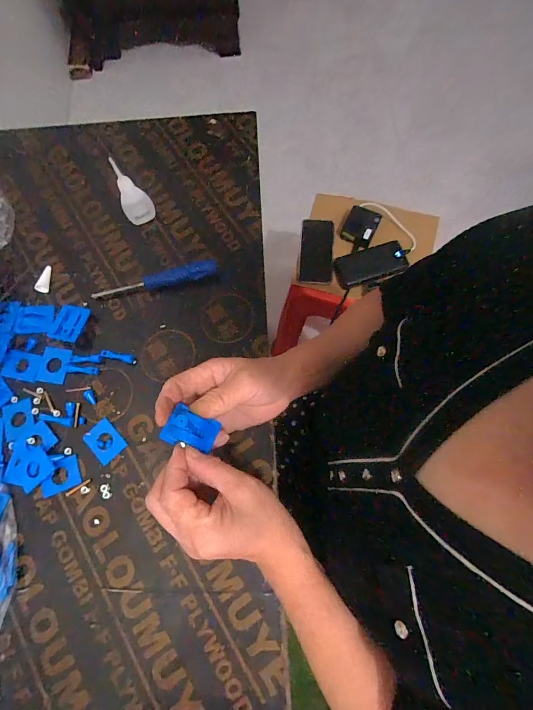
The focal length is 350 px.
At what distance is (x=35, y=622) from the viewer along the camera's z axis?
13.24 inches

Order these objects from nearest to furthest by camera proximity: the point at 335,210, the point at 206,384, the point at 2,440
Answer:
the point at 206,384, the point at 2,440, the point at 335,210

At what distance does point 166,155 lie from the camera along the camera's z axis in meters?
0.490

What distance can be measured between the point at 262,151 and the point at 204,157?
1.049 m

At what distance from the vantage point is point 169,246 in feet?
1.476

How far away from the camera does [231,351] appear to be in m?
0.412

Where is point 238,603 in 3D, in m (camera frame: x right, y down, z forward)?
(-0.027, 0.238, 0.334)

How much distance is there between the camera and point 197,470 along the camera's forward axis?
0.903ft

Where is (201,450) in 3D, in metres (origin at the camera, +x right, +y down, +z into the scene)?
(-0.055, 0.080, 0.294)

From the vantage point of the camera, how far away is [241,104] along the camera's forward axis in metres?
1.801

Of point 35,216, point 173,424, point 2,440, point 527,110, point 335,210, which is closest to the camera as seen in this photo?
point 173,424

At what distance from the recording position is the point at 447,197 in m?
1.427

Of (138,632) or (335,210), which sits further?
(335,210)

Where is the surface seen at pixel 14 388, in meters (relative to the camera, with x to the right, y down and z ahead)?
(-0.289, 0.038, 0.400)

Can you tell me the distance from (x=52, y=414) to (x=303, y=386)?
0.283m

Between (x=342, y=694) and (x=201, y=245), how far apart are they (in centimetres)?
46.9

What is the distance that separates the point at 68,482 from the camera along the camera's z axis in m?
0.368

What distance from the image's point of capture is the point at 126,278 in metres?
0.438

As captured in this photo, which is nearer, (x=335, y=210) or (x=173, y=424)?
(x=173, y=424)

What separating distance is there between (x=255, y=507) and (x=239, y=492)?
17 mm

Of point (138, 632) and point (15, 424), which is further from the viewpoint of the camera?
point (15, 424)

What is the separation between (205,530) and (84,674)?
227 mm

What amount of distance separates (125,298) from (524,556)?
1.410ft
